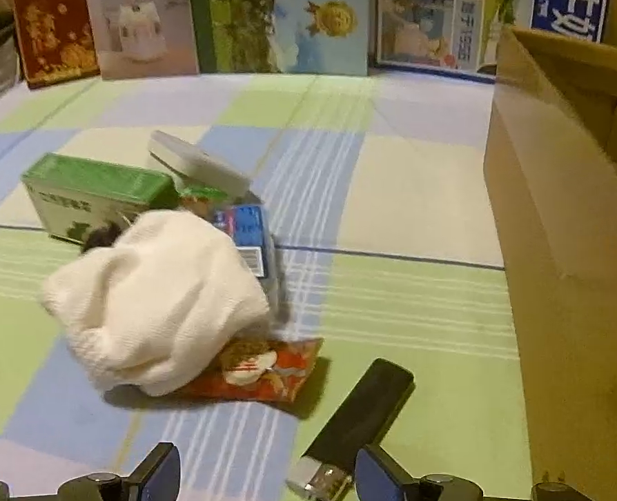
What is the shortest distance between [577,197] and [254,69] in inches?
18.97

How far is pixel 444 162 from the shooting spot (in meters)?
0.423

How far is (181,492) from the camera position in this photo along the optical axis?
0.197 meters

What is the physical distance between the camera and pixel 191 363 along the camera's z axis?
220 millimetres

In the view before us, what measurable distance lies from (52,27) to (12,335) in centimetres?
48.5

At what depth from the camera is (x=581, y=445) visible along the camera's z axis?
154 millimetres

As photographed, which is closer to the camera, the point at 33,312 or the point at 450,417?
the point at 450,417

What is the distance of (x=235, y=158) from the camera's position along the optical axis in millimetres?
430

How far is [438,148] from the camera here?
445mm

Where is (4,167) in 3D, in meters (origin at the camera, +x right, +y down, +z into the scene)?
(-0.296, -0.093, 0.446)

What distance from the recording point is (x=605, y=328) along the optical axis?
149mm

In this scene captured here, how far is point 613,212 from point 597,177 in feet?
0.066

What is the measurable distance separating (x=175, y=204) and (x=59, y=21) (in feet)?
1.482

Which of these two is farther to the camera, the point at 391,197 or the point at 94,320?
the point at 391,197

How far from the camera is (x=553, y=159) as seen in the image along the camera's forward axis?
217 millimetres

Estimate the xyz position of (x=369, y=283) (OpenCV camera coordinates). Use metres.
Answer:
(0.036, 0.019, 0.305)

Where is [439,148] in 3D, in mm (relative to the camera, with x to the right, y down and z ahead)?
(116, -92, 445)

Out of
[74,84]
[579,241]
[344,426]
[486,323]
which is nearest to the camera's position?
[579,241]

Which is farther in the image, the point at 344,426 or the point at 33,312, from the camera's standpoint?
the point at 33,312

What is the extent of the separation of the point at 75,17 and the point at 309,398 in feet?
1.917

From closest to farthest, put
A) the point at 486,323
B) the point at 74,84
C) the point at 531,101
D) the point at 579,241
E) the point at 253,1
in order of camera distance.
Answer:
the point at 579,241 < the point at 531,101 < the point at 486,323 < the point at 253,1 < the point at 74,84

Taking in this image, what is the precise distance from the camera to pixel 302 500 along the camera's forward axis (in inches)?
7.70

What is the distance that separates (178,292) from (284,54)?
0.437 meters
